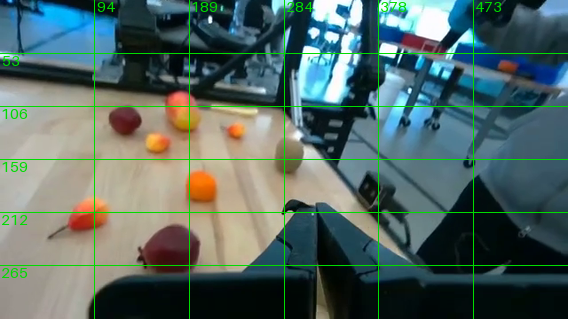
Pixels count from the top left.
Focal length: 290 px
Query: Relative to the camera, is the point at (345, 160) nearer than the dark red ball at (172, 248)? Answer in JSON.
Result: {"result": false}
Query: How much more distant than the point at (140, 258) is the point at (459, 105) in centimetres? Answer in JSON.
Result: {"result_cm": 392.3}
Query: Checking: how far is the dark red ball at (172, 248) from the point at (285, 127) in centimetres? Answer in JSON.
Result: {"result_cm": 46.2}
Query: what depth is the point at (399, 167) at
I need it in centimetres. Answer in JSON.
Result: {"result_cm": 288.0}
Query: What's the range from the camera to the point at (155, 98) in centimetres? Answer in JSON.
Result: {"result_cm": 64.9}
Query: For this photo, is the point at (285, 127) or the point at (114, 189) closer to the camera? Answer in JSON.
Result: {"result": "point at (114, 189)"}
